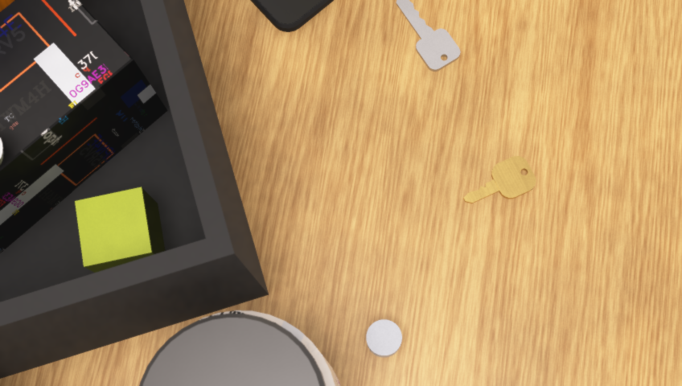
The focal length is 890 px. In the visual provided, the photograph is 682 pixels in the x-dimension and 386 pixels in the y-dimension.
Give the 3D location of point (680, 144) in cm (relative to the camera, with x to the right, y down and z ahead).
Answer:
(18.9, -2.7, 49.7)

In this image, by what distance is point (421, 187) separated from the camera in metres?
0.497

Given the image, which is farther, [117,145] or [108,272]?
[117,145]

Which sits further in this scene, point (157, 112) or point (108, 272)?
point (157, 112)

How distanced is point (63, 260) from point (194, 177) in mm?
152

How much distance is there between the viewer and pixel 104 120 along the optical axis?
464mm

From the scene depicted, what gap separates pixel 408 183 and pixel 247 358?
0.548 ft

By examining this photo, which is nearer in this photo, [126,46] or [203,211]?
[203,211]

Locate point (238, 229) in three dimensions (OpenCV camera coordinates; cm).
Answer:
(-4.9, 1.7, 42.2)

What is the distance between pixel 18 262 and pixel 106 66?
0.428 feet

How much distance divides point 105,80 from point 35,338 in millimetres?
128

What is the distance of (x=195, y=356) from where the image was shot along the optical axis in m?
0.370

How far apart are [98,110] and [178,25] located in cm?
6.0

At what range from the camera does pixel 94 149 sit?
481mm

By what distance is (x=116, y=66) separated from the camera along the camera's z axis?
1.437 ft

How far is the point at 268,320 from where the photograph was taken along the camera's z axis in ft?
1.228

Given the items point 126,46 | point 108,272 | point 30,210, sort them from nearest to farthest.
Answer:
1. point 108,272
2. point 30,210
3. point 126,46

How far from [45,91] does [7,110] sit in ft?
0.067

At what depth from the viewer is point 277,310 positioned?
483mm

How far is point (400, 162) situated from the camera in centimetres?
50.1

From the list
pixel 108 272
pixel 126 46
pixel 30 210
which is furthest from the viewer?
pixel 126 46

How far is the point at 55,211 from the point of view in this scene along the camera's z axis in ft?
1.637

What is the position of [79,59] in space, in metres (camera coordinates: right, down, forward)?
(-0.129, -0.066, 0.440)
